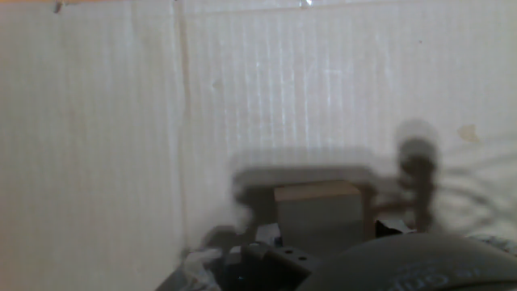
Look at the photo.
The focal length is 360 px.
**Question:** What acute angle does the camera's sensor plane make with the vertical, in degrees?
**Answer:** 86°

